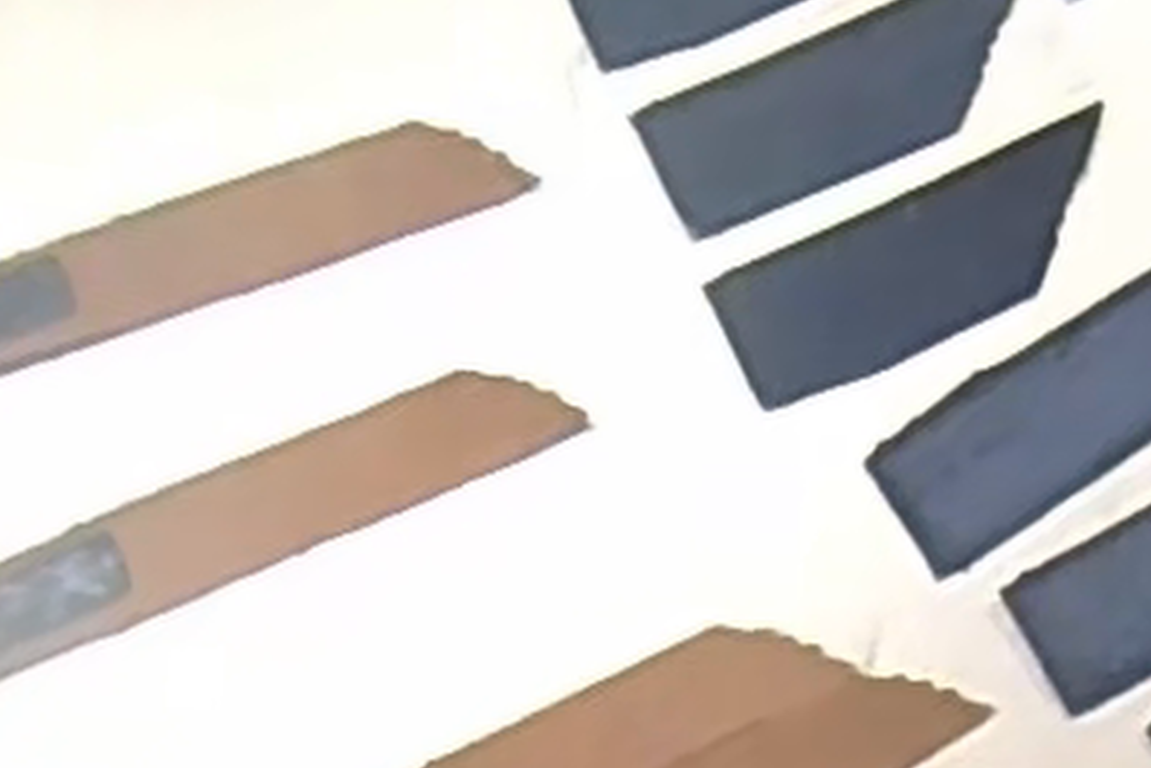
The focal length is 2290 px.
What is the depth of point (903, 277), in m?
0.347
